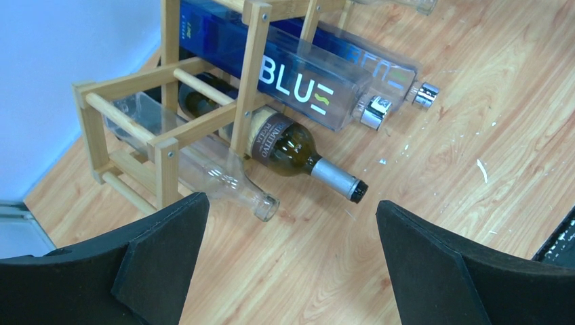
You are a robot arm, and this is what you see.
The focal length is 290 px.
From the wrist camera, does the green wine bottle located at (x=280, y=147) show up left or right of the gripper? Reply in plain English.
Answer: Horizontally, the green wine bottle located at (x=280, y=147) is offset from the gripper to the left.
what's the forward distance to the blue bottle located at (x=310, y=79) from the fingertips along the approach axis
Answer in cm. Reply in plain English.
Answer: Measured along the approach axis, the fingertips are short of the blue bottle located at (x=310, y=79) by 18.5 cm.
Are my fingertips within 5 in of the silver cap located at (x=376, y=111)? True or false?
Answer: False.
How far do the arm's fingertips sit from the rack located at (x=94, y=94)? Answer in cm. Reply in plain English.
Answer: The rack located at (x=94, y=94) sits 24.9 cm from the gripper's fingertips.
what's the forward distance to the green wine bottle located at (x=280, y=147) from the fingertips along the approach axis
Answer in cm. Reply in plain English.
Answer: In the pointing direction, the distance still to close between the jaws and the green wine bottle located at (x=280, y=147) is 17.0 cm.
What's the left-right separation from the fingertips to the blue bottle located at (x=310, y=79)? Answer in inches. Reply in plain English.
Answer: The left/right displacement of the blue bottle located at (x=310, y=79) relative to the tool tip is 0.6 in right.
